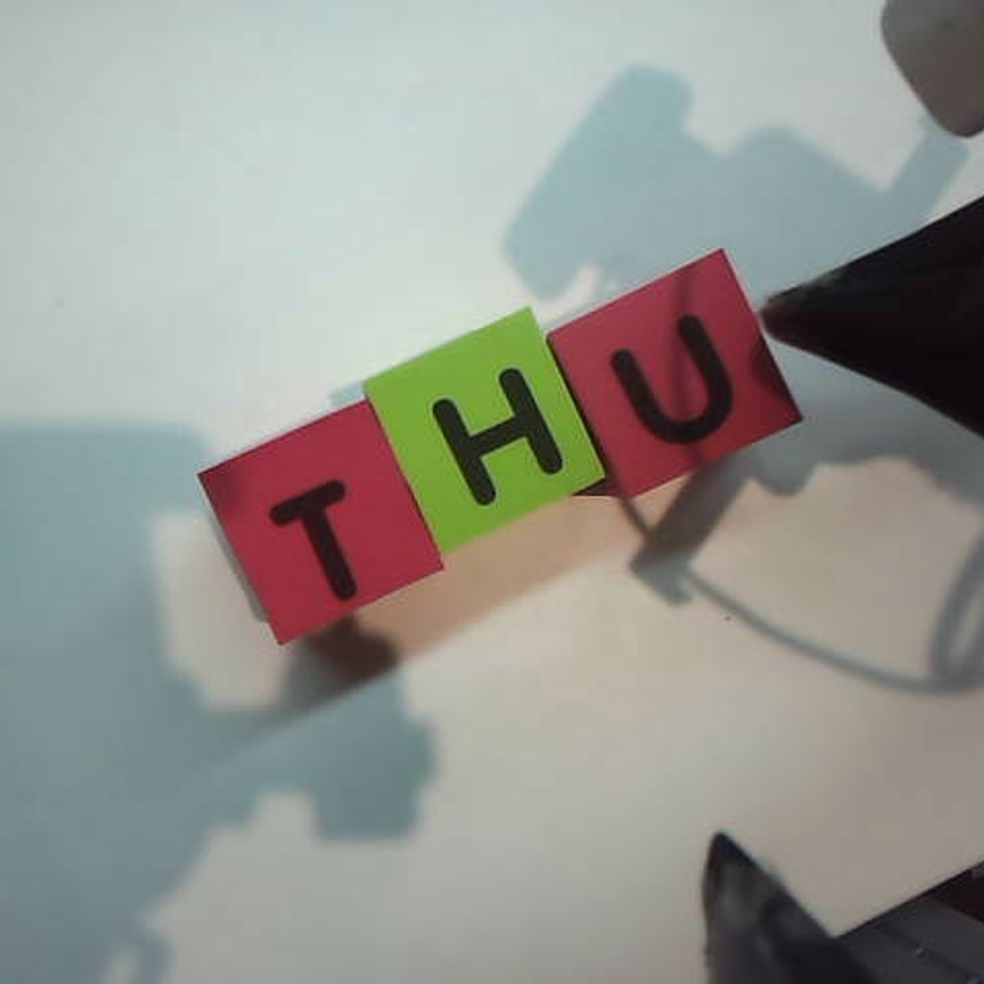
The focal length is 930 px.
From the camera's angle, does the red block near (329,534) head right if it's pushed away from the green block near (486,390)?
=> no
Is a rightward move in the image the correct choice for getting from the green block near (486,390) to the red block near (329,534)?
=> no
